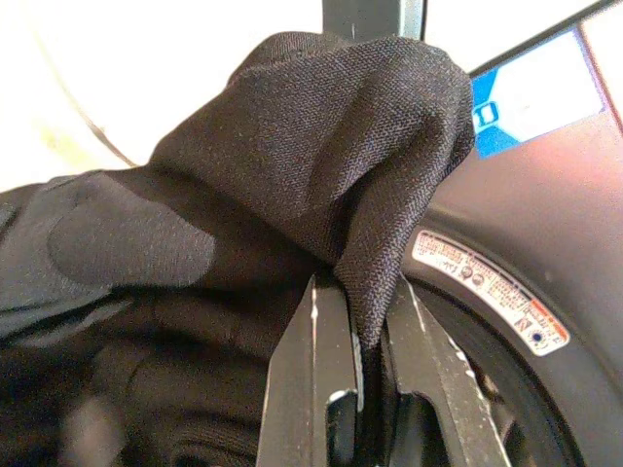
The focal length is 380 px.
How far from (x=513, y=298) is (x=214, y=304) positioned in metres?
0.201

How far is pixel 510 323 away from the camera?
9.84 inches

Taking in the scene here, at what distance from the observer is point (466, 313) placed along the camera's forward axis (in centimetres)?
27.3

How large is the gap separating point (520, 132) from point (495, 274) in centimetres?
9.7

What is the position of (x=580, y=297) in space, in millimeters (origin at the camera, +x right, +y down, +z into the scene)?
(160, 36, 222)

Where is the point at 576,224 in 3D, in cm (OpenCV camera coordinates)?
(16.1, -0.7, 22.7)

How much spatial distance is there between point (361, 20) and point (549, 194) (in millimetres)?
159

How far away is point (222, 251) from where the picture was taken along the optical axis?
12.6 centimetres

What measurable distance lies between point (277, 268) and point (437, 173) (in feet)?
0.190

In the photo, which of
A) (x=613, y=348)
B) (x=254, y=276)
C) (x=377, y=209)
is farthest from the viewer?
(x=613, y=348)

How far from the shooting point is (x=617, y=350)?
209 millimetres

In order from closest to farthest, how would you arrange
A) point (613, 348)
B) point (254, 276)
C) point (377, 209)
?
point (377, 209) < point (254, 276) < point (613, 348)

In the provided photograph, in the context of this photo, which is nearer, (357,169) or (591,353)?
(357,169)

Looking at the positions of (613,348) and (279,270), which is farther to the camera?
(613,348)

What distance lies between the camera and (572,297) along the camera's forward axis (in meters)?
0.225

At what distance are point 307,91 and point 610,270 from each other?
8.43 inches

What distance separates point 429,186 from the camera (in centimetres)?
8.9

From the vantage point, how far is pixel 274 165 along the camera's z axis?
105mm

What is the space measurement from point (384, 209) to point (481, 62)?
242mm

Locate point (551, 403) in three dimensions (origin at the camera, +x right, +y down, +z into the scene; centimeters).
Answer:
(15.0, 10.3, 23.2)

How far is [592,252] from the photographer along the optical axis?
22.1 centimetres

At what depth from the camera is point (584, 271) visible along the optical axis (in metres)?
0.222
